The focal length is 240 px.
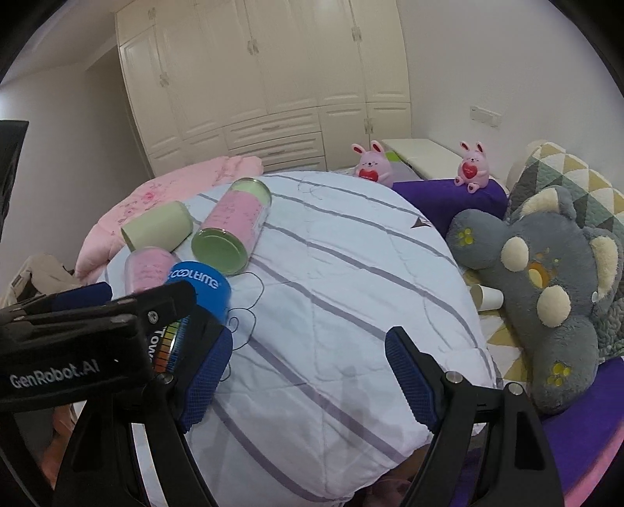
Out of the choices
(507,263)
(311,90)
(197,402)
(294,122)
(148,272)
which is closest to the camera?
(197,402)

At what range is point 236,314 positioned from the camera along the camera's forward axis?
0.711 ft

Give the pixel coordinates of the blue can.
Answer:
(199,296)

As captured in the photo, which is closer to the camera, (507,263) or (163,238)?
(163,238)

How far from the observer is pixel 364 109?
1576mm

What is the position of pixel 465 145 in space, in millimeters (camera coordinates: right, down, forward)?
(501, -389, 571)

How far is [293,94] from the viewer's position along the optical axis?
4.891ft

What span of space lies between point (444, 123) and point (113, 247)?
1941 mm

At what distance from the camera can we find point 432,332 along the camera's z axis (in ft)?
0.553

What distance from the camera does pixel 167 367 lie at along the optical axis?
12.0cm

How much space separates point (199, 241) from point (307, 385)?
176 millimetres

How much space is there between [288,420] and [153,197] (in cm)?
132.0

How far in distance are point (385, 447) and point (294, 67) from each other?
2.027 m

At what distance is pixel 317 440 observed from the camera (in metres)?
0.124

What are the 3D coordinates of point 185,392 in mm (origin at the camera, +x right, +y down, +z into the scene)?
(-41, 41, 64)

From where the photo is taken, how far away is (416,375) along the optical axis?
0.077 metres

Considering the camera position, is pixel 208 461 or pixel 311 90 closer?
pixel 208 461

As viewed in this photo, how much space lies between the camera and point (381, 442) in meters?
0.118

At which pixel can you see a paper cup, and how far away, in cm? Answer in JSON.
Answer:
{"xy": [488, 298], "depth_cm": 47.0}
